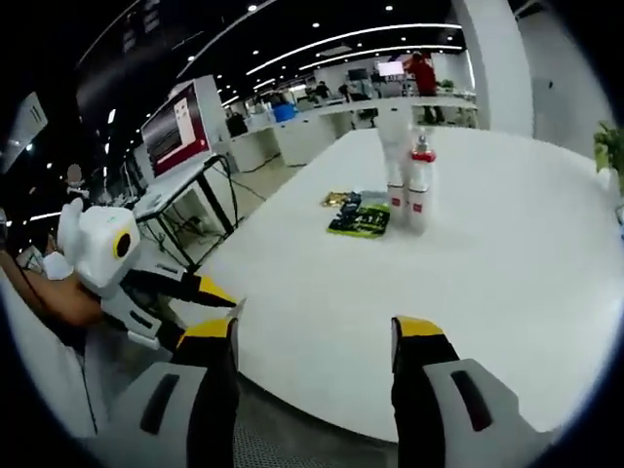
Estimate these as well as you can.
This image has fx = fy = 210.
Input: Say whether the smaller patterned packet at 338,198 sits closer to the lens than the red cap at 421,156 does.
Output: No
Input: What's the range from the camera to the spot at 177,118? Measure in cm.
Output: 45.2 cm
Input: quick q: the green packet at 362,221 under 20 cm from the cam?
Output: No
